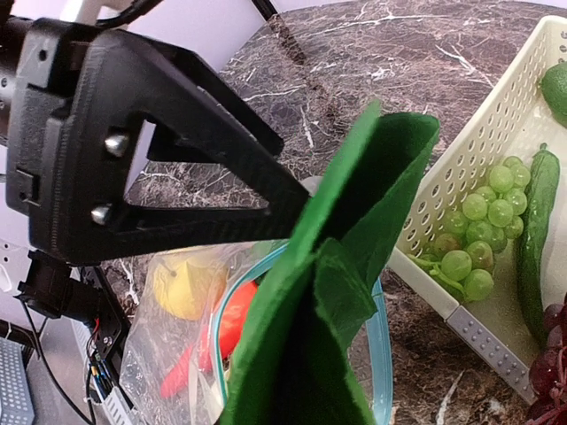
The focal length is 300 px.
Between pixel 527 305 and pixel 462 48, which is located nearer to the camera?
pixel 527 305

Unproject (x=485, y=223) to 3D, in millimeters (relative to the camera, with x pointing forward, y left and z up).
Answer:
(165, -136, -7)

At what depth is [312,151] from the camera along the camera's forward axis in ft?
1.15

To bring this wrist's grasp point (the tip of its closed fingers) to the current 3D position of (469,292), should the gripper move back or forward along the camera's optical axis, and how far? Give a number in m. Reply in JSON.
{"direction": "forward", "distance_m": 0.052}

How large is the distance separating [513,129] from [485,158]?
0.06 m

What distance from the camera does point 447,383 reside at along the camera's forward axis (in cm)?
16.9

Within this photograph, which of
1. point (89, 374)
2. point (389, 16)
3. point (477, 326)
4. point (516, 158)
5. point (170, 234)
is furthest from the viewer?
point (389, 16)

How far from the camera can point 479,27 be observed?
0.30 meters

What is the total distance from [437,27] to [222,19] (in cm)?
50.9

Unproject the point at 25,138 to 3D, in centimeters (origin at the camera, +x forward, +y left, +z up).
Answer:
(6.7, 7.5, 2.2)

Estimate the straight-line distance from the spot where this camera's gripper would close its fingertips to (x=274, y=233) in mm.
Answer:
46

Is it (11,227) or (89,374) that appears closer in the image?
(89,374)

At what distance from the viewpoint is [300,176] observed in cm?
34.0

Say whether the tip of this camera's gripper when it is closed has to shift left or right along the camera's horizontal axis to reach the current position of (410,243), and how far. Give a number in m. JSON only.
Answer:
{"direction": "right", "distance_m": 0.087}

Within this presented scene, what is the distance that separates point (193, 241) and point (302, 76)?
16.52 inches

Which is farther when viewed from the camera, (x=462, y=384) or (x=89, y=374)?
(x=89, y=374)

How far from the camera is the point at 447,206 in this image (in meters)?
0.19

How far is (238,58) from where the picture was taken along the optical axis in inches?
23.89

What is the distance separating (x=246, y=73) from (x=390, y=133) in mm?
531

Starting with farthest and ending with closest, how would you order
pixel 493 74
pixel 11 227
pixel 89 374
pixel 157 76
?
pixel 11 227 > pixel 89 374 > pixel 493 74 > pixel 157 76

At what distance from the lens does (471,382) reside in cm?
16.0

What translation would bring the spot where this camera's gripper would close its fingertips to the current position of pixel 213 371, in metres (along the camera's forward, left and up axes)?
(0.169, 0.061, -0.101)

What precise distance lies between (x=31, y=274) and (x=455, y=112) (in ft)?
1.81

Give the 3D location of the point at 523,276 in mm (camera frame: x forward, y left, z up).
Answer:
(157, -170, -43)

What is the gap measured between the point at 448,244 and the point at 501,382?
111mm

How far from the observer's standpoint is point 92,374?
0.36 meters

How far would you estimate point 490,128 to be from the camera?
0.582ft
